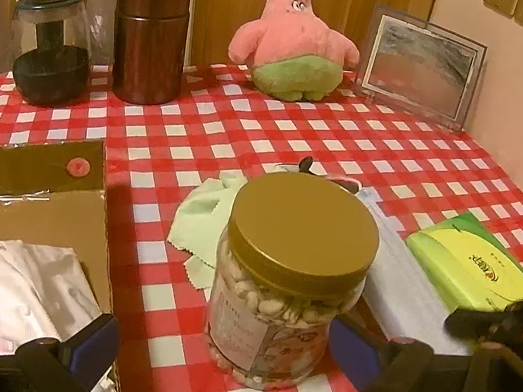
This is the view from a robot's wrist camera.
I need to know whether the gold-lidded jar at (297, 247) is narrow enough for fingers that open to 4.3 cm. Is it? Answer yes or no. No.
To reach the gold-lidded jar, which way would the brown canister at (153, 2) need to slide across the image, right or left? right
compared to the pink starfish plush, is the gold-lidded jar farther from or closer to the camera? closer
